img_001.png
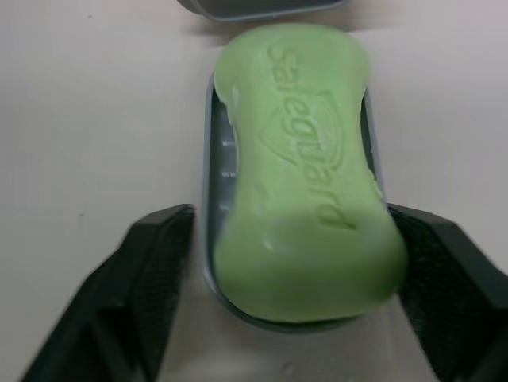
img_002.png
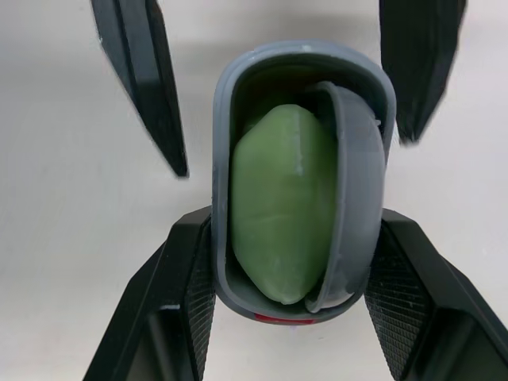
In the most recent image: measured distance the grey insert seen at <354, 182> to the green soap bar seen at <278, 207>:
1.5 cm
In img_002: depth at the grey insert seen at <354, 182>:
5.9 cm
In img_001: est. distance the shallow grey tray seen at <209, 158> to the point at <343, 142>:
4.1 cm
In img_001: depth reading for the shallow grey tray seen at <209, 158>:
9.7 cm
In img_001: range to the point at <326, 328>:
8.4 cm
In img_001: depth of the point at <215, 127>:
10.2 cm
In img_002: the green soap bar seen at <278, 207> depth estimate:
6.2 cm
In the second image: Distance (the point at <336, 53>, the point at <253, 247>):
4.5 cm
